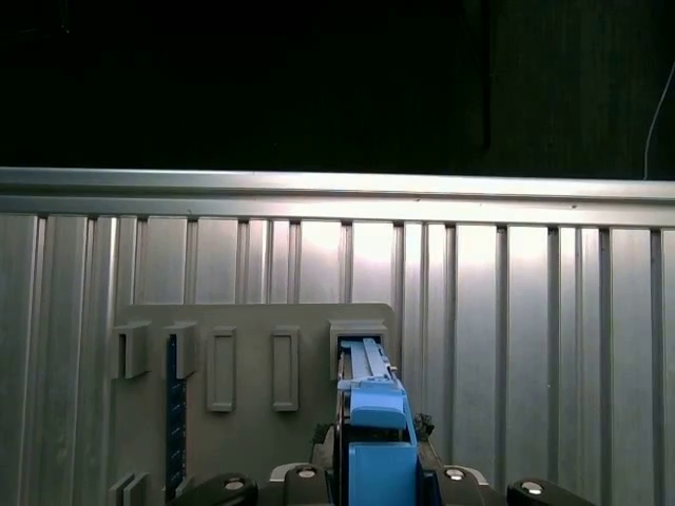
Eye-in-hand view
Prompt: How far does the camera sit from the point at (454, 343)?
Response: Around 31.3 cm

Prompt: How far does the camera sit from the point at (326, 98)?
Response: Around 108.7 cm

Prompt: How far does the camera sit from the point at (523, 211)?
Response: Around 31.7 cm

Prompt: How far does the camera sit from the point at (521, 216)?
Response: Around 31.7 cm

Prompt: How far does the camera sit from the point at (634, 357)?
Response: Around 31.0 cm

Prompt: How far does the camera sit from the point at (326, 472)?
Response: Around 11.7 cm

